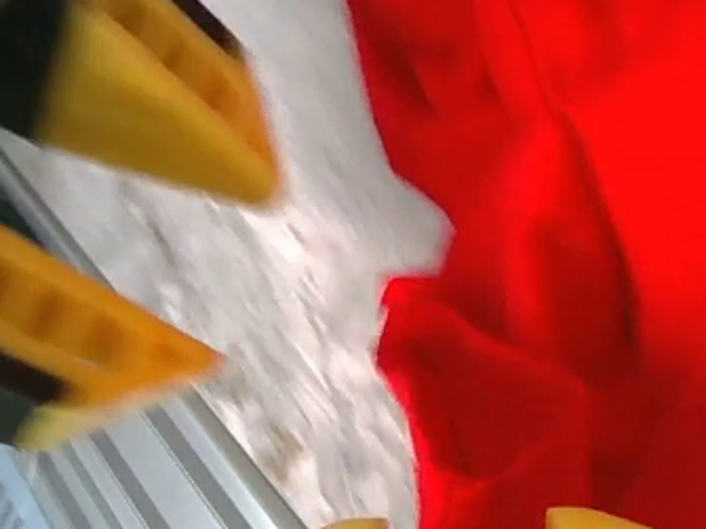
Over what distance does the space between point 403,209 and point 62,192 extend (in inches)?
8.05

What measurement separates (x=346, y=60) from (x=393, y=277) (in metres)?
0.085

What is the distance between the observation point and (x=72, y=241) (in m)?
0.394

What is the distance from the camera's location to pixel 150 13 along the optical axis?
185 mm

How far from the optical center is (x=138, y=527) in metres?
0.333

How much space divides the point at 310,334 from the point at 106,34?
0.140 meters

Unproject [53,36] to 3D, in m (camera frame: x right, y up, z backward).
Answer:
(-0.061, 0.047, -0.178)

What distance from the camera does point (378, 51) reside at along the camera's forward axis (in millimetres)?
264

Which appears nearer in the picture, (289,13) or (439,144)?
(439,144)

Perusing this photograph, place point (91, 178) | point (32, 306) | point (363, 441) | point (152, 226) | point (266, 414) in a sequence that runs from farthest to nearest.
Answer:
point (91, 178) → point (152, 226) → point (266, 414) → point (363, 441) → point (32, 306)

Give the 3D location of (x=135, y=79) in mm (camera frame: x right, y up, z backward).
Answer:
(-46, 40, -182)

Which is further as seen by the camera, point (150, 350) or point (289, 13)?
point (289, 13)

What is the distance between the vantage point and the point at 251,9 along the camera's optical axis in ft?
1.101

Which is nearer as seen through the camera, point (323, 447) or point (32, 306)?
point (32, 306)

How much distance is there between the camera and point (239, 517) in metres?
0.297

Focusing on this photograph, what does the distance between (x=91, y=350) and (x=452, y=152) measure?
117 mm

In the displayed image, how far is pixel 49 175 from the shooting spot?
1.364 feet

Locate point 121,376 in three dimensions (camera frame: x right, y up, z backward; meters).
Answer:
(-0.044, -0.021, -0.165)

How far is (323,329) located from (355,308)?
0.050 ft

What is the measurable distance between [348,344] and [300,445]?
1.54 inches

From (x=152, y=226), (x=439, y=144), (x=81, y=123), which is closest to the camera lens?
(x=81, y=123)

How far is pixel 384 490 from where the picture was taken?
0.258 metres

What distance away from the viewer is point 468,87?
0.761 feet
